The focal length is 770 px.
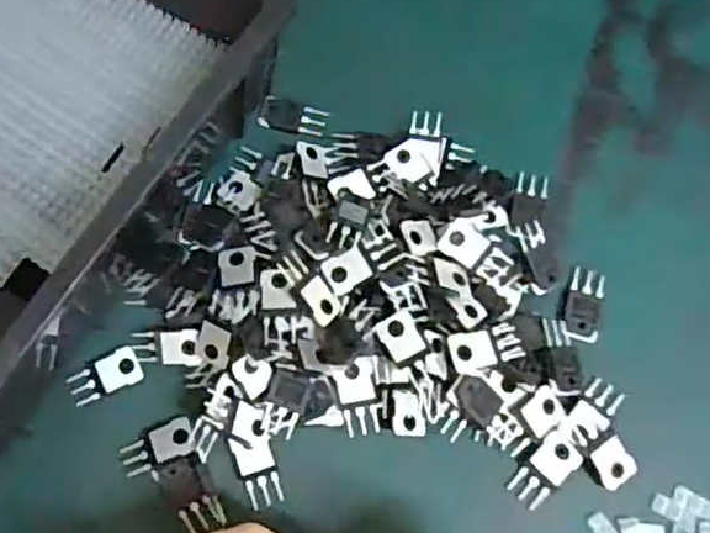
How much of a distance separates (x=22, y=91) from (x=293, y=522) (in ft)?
0.728

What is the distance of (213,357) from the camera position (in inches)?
12.19

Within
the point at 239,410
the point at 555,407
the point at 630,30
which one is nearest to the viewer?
the point at 239,410

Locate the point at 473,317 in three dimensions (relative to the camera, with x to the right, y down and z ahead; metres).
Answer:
(0.046, 0.020, 0.328)

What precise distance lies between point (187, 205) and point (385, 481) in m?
0.145

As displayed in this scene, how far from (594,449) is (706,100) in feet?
0.597

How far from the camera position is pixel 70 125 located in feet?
1.063

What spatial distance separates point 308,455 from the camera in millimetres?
319

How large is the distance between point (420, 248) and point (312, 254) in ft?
0.149

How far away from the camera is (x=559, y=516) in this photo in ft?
1.081

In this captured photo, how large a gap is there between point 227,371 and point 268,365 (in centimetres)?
1.7

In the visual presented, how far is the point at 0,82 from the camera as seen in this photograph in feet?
1.076

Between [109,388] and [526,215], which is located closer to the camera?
[109,388]

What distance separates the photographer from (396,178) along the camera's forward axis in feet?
1.124

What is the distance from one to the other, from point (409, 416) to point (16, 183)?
0.629 ft

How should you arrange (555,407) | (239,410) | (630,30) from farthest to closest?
(630,30), (555,407), (239,410)

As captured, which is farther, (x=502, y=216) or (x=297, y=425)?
(x=502, y=216)

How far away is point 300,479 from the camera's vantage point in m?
0.317

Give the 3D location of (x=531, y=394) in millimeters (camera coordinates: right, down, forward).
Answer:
(70, 51, 335)

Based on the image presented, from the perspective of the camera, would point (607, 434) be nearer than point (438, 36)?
Yes

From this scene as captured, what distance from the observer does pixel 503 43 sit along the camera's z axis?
406 mm

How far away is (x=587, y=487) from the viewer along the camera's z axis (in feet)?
1.093

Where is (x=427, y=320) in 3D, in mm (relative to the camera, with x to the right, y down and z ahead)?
(27, 21, 324)
